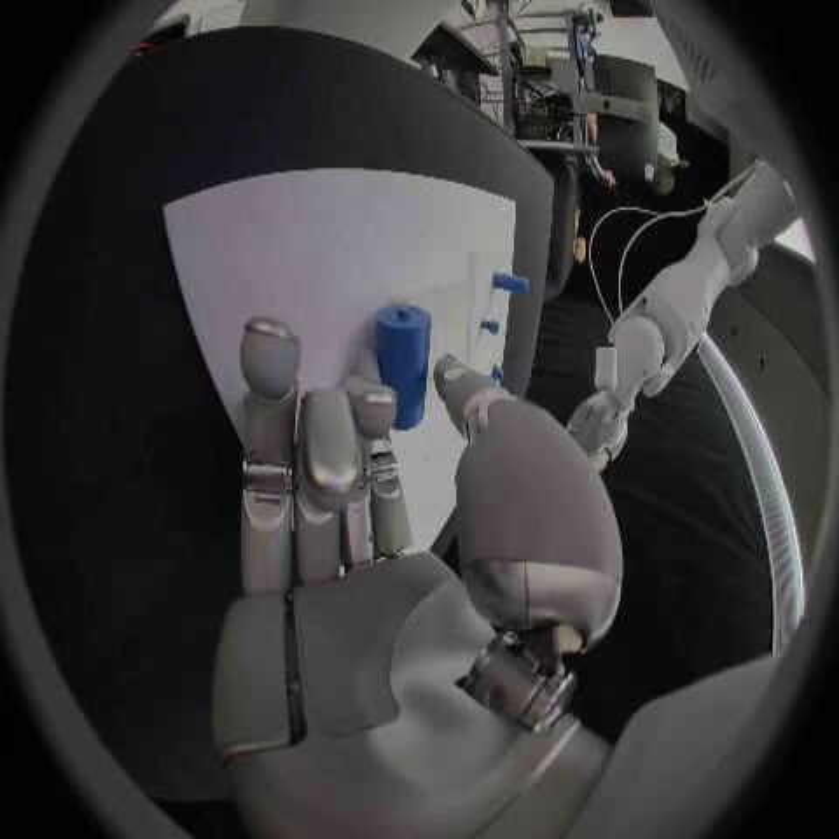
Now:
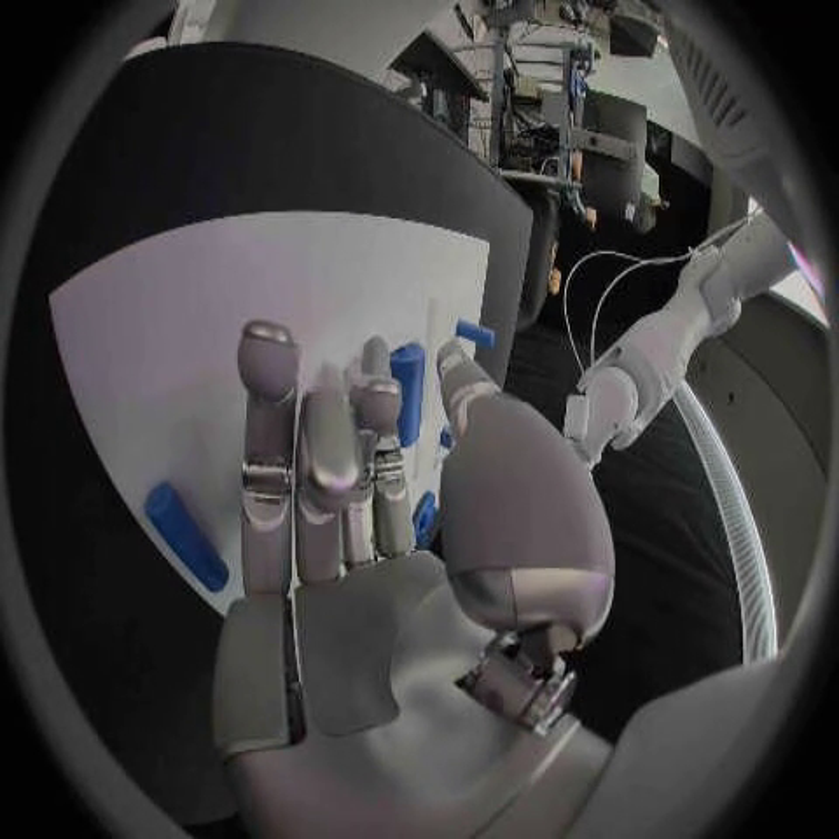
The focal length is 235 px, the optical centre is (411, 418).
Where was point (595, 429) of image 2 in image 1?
[625, 377]
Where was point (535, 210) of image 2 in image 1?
[555, 175]
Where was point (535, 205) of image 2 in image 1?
[555, 171]
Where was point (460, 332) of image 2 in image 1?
[496, 283]
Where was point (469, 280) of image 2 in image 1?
[498, 236]
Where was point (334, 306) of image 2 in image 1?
[394, 244]
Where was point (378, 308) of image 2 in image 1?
[427, 250]
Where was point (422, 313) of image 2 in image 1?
[461, 260]
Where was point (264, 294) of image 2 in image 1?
[343, 225]
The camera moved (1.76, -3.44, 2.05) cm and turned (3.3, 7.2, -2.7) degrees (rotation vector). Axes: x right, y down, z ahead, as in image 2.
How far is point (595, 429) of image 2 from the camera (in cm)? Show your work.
Match in image 1: (625, 377)
Lens distortion: too large to triangulate
Estimated depth ≈ 27.7 cm
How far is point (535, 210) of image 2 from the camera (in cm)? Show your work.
Match in image 1: (555, 175)
Lens distortion: too large to triangulate
Estimated depth ≈ 101.4 cm
